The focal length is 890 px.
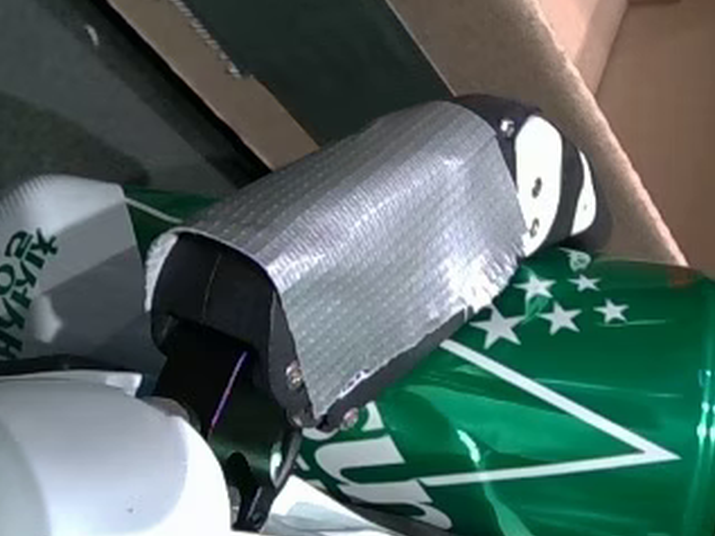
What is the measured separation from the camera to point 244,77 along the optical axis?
19.9 cm

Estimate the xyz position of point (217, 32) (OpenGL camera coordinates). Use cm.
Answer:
(-2.9, 5.0, -18.9)

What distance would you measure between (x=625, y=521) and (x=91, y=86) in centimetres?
14.4

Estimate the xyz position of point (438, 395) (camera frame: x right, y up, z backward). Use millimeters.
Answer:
(11, -18, -123)

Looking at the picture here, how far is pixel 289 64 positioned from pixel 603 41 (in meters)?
0.218

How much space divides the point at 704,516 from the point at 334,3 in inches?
4.40

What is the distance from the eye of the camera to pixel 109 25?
7.92 inches

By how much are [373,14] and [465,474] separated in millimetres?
90

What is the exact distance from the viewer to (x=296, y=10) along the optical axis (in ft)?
0.572

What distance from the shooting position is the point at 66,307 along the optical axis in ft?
0.474

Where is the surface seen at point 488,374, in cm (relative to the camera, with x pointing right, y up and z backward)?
(1.8, -1.5, -12.2)

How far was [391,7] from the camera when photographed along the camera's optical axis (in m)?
0.165

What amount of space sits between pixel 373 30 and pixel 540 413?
3.41 inches

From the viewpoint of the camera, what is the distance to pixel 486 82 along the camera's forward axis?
17.3cm

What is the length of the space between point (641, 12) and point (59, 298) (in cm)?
31.2

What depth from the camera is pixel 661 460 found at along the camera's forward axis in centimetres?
11.5

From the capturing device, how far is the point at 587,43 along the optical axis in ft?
1.164

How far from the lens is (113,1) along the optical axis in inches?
7.54
